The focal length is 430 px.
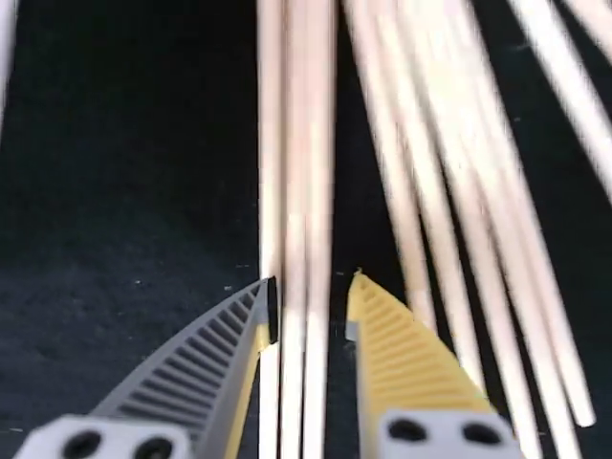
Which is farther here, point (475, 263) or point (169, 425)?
point (475, 263)

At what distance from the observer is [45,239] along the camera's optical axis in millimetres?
129

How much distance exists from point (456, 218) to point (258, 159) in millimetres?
58

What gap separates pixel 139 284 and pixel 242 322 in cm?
4.5

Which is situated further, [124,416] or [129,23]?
[129,23]

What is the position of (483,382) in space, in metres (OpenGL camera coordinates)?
(0.056, -0.048, -0.137)

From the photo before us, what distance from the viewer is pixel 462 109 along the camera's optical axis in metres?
0.11

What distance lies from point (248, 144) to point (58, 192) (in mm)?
57

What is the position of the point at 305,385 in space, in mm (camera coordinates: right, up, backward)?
(0, -50, -140)

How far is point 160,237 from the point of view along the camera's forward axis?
0.13 metres

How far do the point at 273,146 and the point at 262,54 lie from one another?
0.077 feet

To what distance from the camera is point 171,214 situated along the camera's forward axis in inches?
4.92

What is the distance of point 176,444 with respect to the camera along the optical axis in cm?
7.0

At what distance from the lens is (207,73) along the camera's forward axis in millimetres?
113

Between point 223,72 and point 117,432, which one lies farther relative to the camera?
point 223,72

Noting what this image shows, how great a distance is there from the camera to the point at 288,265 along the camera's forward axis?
128mm

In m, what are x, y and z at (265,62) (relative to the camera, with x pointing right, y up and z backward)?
(-0.010, 0.043, -0.111)

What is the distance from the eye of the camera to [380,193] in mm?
120

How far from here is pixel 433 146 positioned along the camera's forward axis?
11.5 cm

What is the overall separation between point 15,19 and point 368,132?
0.10 metres

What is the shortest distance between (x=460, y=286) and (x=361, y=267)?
0.095ft
